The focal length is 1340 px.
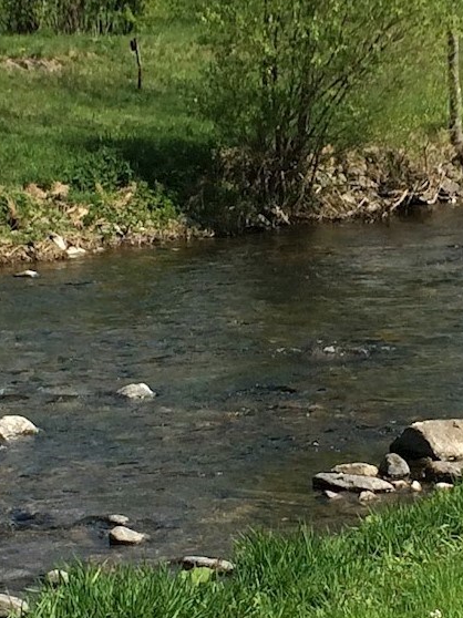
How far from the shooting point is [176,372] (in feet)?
51.3

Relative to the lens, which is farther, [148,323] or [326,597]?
[148,323]

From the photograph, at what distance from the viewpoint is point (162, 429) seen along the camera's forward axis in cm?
1336

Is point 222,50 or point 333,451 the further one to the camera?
point 222,50

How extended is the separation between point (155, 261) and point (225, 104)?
4.34m

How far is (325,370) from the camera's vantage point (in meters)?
15.4

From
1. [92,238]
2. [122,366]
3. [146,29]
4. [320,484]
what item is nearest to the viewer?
[320,484]

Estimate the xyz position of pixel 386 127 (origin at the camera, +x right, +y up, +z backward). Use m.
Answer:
(3.11, 3.65, -26.85)

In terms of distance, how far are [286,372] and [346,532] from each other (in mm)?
6140

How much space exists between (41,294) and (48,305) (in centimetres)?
94

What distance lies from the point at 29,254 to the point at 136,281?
3.13m

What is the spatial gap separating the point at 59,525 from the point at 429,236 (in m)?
14.7

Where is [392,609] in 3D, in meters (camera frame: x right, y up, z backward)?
(0.87, -1.63, -7.21)

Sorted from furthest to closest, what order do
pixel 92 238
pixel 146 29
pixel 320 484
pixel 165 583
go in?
pixel 146 29
pixel 92 238
pixel 320 484
pixel 165 583

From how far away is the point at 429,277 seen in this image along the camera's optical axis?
2050 centimetres

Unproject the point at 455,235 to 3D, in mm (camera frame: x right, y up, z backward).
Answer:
(4091, 1346, -24225)

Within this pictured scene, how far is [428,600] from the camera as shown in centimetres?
725

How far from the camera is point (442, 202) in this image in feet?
93.1

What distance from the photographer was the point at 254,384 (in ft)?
48.9

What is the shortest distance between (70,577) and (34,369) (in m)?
8.13

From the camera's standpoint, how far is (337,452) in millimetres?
12348

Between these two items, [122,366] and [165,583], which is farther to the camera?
[122,366]

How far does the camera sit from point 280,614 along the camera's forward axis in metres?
7.63
